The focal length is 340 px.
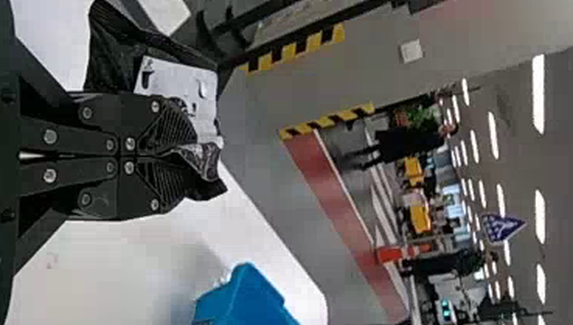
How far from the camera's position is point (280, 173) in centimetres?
265.6

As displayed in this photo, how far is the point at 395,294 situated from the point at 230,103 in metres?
4.59

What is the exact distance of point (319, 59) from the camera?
230.8 centimetres

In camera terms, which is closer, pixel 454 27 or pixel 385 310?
pixel 454 27

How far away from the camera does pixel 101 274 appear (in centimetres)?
33.2

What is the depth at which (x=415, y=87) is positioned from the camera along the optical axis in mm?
2348

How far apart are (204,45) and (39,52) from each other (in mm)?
1922

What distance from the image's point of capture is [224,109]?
2114 millimetres

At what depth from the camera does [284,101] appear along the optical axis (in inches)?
100.79

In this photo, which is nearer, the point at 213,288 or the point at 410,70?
the point at 213,288

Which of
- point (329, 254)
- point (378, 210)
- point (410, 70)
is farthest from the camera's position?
point (378, 210)

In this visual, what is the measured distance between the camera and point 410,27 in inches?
82.17

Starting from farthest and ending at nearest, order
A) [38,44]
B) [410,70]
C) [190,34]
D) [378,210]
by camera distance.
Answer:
[378,210], [410,70], [190,34], [38,44]

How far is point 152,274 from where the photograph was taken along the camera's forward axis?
0.39 m

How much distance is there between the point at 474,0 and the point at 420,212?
6281mm

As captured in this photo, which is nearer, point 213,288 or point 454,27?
point 213,288

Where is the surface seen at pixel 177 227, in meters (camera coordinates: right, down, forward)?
(-0.139, 0.084, 0.439)

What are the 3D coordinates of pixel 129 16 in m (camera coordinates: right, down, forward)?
(-0.723, -0.677, 1.564)

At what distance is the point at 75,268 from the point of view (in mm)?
312

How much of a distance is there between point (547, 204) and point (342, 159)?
3.27 meters

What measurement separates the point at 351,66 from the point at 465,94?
238.52 inches

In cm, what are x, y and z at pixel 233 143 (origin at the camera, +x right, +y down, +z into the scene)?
(-32.6, -11.8, 212.0)

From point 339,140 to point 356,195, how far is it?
0.81 metres
